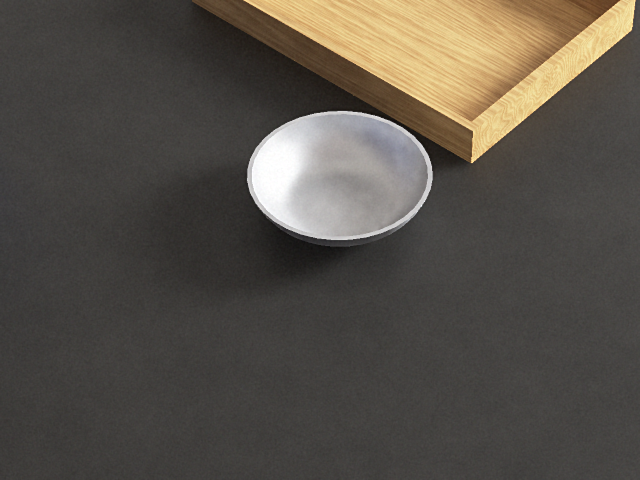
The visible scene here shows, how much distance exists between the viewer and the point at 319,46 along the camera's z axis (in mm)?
1469

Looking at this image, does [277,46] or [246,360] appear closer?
[246,360]

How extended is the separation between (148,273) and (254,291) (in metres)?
0.069

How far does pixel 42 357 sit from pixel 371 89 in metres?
0.304

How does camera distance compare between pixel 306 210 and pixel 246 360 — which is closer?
pixel 246 360

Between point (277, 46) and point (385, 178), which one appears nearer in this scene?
point (385, 178)

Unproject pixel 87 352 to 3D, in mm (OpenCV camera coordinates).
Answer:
(-141, 68, 1313)

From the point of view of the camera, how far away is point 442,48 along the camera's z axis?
1501 millimetres

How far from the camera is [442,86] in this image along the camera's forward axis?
1.474m

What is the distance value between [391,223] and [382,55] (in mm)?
170

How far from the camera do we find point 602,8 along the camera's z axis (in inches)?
59.69

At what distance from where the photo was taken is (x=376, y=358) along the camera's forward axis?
130.7cm

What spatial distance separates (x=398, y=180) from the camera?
55.17 inches

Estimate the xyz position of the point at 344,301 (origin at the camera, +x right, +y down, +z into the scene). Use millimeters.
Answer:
(15, 38, 1340)

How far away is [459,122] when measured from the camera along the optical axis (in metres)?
1.410

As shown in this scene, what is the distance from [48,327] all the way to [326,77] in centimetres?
28.5

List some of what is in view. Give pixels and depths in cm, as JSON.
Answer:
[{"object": "bowl", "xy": [339, 178], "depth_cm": 141.1}]

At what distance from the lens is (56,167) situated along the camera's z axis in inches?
56.18
